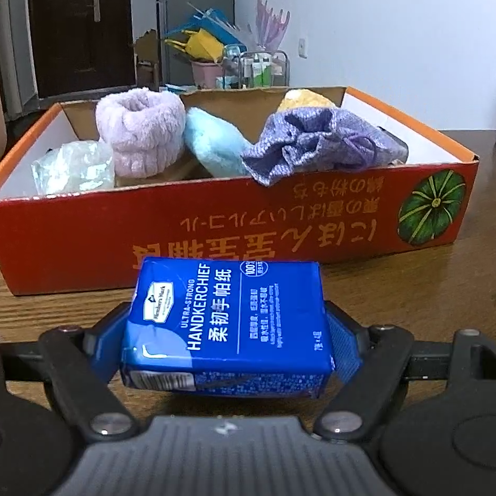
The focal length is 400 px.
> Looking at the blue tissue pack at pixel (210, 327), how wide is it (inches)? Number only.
2.7
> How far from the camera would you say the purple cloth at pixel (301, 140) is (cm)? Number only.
17.5
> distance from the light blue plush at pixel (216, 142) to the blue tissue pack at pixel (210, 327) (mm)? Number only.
196
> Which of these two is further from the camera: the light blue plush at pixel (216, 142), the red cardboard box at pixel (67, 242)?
light blue plush
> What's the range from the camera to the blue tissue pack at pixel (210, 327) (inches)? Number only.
5.0
